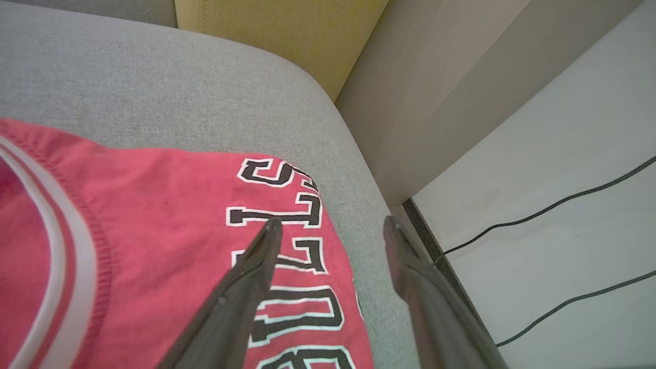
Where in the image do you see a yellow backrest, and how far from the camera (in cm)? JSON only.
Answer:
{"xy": [286, 36], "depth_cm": 36.9}

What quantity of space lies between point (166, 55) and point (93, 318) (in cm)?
23.9

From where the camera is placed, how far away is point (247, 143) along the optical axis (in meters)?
0.216

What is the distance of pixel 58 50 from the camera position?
0.189m

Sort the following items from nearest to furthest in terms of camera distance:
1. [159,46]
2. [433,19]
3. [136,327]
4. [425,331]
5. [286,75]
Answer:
[425,331] → [136,327] → [159,46] → [286,75] → [433,19]

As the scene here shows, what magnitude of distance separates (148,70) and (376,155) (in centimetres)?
39.7

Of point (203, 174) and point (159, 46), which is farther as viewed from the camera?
point (159, 46)

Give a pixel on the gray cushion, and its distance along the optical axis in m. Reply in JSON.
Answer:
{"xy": [154, 91], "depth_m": 0.203}

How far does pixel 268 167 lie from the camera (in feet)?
0.653

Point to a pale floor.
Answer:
[564,128]

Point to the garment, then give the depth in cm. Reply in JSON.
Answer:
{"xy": [154, 230], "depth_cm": 14.5}

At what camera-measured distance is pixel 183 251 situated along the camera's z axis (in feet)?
0.474

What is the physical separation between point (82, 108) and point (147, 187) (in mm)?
81

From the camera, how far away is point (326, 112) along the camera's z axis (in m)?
0.314

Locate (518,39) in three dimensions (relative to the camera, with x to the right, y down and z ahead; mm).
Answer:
(246, -215, 315)

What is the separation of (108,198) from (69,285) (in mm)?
51

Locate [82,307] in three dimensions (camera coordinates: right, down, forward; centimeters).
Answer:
(-11.6, 4.8, 11.4)

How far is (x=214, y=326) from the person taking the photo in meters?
0.064

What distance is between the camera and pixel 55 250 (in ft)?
0.388

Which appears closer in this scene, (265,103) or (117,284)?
(117,284)

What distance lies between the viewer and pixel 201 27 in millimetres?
353
